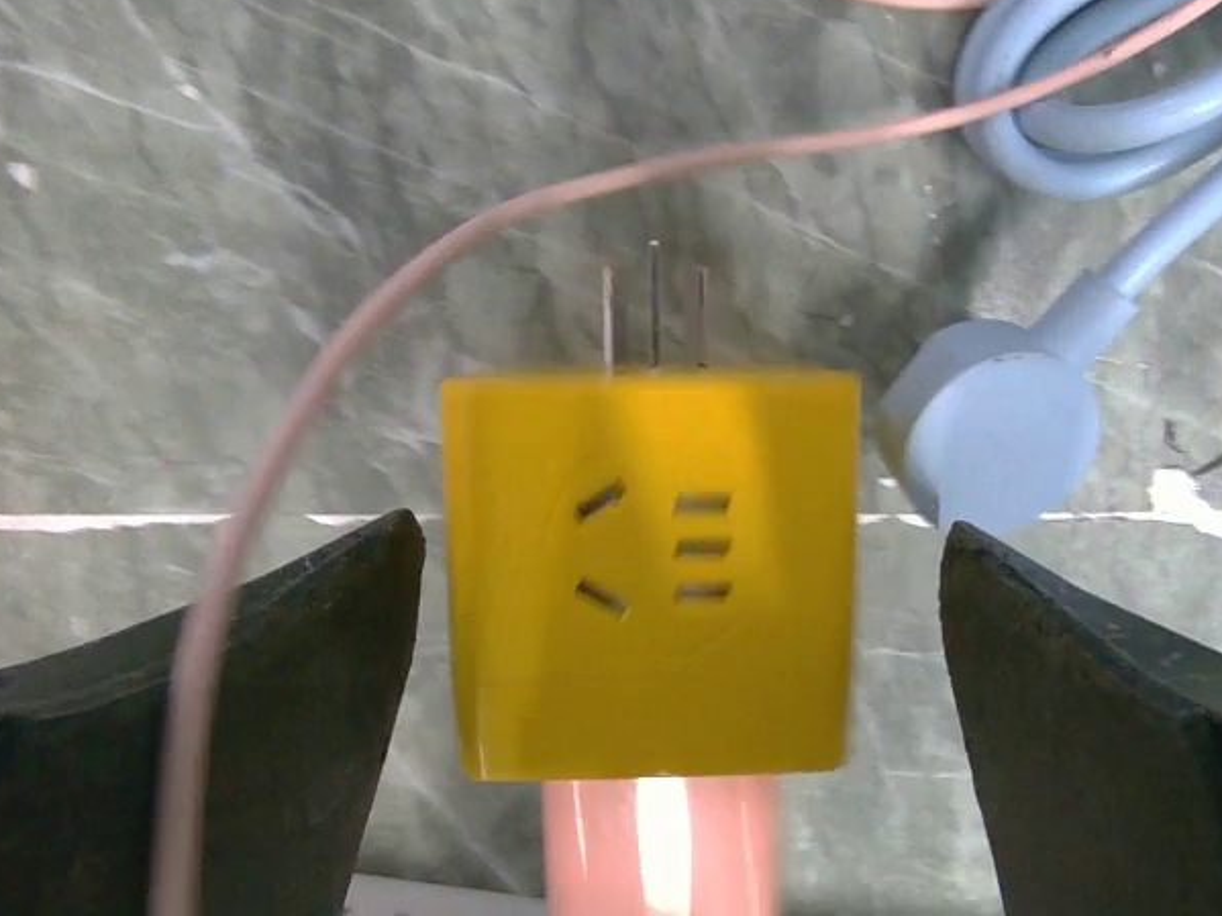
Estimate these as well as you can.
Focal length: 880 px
[request] Suppose the frame were flipped horizontally; would the yellow cube adapter then be rightward of the white plug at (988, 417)?
[reply] yes
[request] To crop away whatever lies beyond the white plug, on the side opposite the yellow cube adapter, which edge of the image would you trim, right or left?
[reply] right
